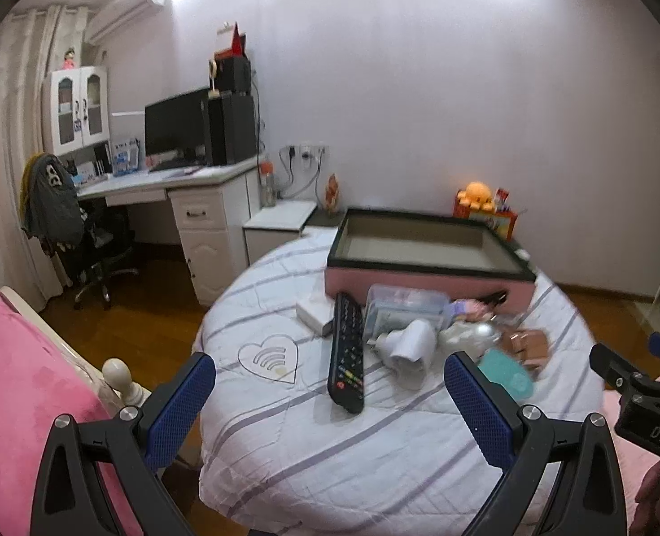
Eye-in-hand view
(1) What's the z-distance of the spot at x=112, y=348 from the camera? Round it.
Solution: 110 centimetres.
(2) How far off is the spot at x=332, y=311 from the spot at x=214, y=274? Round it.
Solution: 118 centimetres.
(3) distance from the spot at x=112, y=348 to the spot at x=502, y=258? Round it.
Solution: 167 centimetres.
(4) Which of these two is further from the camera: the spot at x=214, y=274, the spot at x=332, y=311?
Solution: The spot at x=214, y=274.
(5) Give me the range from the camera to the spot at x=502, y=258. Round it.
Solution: 40 centimetres.
